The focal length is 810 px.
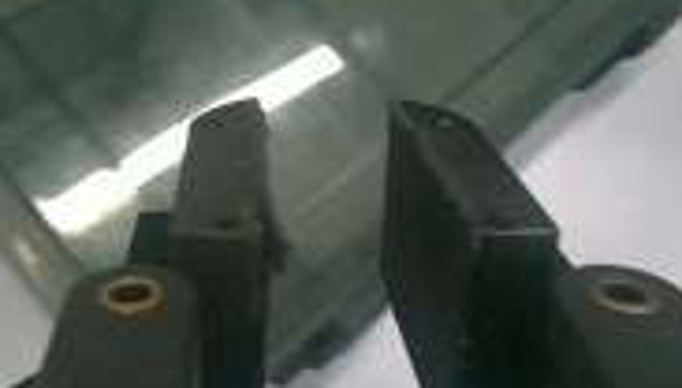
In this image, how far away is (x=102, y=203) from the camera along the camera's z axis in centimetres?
15.6

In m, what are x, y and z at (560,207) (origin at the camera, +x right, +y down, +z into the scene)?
(0.053, 0.003, 0.206)

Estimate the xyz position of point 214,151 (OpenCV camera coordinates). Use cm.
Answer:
(-1.5, -0.5, 9.4)

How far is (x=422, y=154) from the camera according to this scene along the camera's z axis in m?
0.091

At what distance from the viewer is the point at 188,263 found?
0.077 meters

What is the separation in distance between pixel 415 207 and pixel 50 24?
107 millimetres

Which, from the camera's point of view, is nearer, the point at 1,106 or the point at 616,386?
the point at 616,386

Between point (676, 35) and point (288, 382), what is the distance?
167 mm

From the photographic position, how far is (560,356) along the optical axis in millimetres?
73

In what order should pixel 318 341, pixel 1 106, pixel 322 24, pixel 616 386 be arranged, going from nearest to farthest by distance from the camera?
1. pixel 616 386
2. pixel 318 341
3. pixel 1 106
4. pixel 322 24

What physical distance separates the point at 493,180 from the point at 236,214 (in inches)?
1.05

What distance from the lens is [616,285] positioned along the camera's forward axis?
77 millimetres

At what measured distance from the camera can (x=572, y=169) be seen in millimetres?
212

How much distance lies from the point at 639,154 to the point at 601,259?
1.43 inches

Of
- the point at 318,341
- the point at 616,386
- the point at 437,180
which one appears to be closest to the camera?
the point at 616,386

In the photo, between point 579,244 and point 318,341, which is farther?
point 579,244

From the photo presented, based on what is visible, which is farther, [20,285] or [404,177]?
[20,285]

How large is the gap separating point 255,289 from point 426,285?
1.9cm

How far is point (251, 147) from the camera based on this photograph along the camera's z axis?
95 mm

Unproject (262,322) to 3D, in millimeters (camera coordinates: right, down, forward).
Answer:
(-8, 13, 80)

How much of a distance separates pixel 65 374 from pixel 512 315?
4.0 centimetres

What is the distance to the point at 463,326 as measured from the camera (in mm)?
78

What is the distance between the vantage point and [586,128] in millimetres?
220
